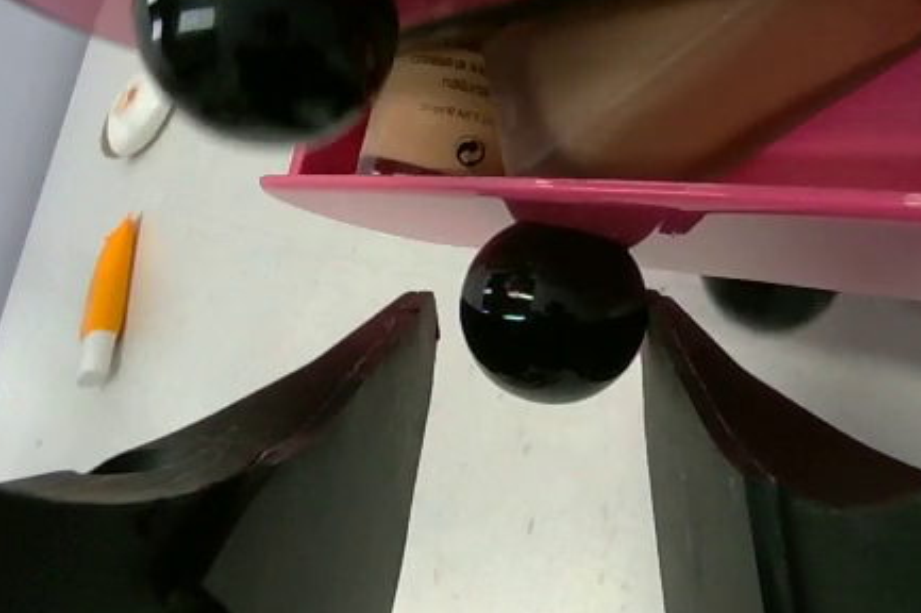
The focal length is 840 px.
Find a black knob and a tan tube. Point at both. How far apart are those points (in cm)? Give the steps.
Black knob: pixel (554, 316), depth: about 12.6 cm
Tan tube: pixel (717, 62), depth: about 12.2 cm
Offset in the image plane: about 4.4 cm
Depth offset = 12.6 - 12.2 = 0.4 cm
Straight-line distance = sqrt(offset in the image plane^2 + depth offset^2) = sqrt(4.4^2 + 0.4^2) = 4.4 cm
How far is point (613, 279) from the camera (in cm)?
12.9
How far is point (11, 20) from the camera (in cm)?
82.8
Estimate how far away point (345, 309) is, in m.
0.362
